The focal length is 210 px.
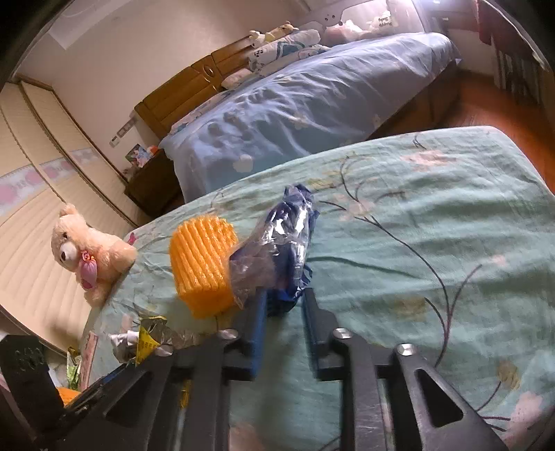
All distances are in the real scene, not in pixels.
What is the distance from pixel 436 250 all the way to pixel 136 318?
0.337 metres

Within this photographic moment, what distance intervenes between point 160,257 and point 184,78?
234.8 cm

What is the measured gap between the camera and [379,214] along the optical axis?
0.148 m

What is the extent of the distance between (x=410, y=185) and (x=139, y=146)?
2300 mm

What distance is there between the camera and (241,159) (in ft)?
1.196

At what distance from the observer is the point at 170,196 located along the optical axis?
193.5cm

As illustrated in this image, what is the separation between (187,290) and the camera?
0.451 feet

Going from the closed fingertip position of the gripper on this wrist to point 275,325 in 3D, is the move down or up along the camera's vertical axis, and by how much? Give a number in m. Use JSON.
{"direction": "down", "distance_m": 0.023}

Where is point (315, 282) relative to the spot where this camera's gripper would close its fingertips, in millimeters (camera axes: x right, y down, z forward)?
(22, -7, 14)

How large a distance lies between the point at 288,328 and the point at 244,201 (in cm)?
16.6

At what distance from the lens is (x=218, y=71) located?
5.779ft

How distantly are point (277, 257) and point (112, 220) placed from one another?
1.856 m

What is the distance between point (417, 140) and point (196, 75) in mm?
2476

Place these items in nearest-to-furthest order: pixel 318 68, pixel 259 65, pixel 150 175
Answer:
1. pixel 318 68
2. pixel 259 65
3. pixel 150 175

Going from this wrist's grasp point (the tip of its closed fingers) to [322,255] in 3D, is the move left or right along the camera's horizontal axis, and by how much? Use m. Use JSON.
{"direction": "right", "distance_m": 0.028}

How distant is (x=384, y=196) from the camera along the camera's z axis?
0.155m

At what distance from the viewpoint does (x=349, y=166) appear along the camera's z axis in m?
0.196

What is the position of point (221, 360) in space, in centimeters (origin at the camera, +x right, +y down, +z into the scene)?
(-2.1, 4.2, 6.4)

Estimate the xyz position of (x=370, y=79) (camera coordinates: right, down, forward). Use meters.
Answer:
(0.239, -0.424, 0.419)

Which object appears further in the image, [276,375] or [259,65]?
[259,65]

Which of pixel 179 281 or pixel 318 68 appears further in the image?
pixel 318 68

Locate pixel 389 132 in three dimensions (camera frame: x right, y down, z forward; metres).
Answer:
(0.348, -0.342, 0.569)

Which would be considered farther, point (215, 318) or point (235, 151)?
point (235, 151)

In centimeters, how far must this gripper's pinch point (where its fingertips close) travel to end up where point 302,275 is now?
2.0

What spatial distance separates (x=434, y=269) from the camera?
0.104 meters

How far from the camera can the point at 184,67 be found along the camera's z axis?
1.589m

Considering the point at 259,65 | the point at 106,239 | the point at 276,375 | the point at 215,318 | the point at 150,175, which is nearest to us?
the point at 276,375
